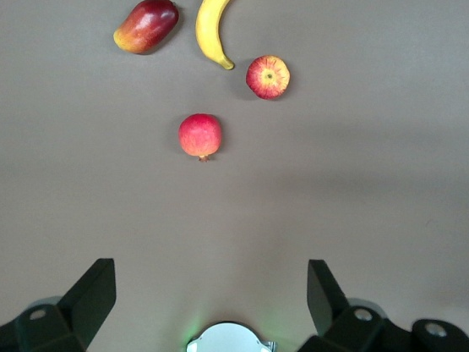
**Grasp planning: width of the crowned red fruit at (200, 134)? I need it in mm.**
81 millimeters

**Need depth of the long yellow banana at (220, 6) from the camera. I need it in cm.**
55.2 centimeters

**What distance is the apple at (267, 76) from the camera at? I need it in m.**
0.542 meters

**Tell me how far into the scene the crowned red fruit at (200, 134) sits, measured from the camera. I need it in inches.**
22.3 inches

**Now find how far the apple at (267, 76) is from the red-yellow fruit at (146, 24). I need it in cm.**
22.0 centimeters

